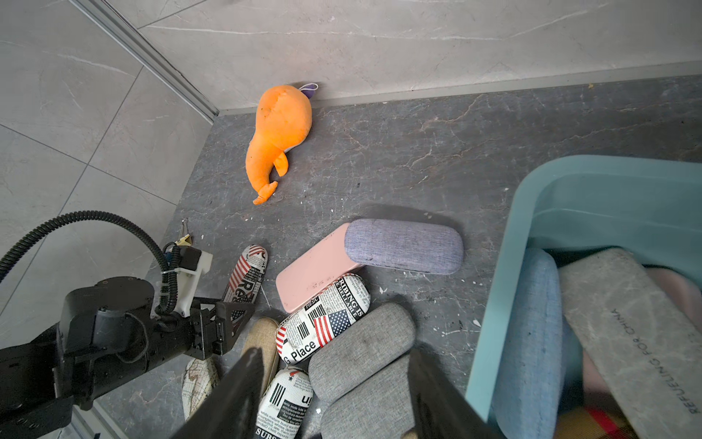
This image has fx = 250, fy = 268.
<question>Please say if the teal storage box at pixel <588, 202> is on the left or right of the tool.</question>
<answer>Easy: right.</answer>
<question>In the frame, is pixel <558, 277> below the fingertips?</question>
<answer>No.</answer>
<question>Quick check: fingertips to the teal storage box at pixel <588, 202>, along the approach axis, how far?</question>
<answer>Still 4 inches.</answer>
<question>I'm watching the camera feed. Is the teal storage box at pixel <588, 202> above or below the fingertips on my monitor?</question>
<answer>The teal storage box at pixel <588, 202> appears above the fingertips in the image.</answer>
